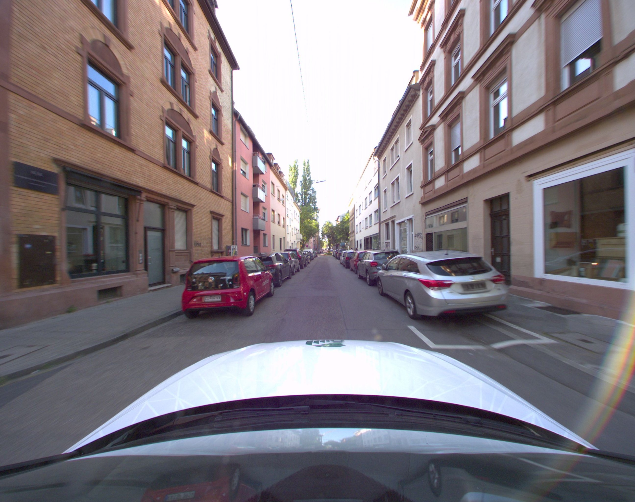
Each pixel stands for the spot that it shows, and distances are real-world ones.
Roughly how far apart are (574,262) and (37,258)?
12.4 metres

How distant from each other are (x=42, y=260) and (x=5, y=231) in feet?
2.73

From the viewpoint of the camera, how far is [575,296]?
17.4 feet

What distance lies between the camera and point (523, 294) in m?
6.65

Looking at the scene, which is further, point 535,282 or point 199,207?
point 199,207

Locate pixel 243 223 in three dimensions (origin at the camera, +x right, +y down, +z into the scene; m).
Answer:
(-6.07, -2.00, 18.35)

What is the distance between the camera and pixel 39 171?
17.1 ft

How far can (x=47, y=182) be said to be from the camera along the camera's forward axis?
5369 millimetres

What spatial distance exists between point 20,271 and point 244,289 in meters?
4.47

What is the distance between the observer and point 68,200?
5.81 m

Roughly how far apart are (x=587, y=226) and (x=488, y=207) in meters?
2.53

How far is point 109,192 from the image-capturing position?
23.6 feet

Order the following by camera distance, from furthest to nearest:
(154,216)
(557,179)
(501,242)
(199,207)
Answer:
(199,207)
(154,216)
(501,242)
(557,179)

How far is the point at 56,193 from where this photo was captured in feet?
18.3

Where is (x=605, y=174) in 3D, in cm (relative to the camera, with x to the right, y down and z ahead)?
(565, -147, 474)

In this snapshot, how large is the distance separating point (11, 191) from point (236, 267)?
454 centimetres

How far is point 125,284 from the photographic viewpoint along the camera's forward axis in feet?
24.3

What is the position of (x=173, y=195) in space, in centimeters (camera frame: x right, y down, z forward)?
(-621, -225, 996)

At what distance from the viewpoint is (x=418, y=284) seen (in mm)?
5056

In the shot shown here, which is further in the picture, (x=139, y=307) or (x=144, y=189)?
(x=144, y=189)

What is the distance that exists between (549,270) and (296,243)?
46768 millimetres

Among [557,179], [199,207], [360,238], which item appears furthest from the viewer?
[360,238]

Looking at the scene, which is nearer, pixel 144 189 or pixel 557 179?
pixel 557 179
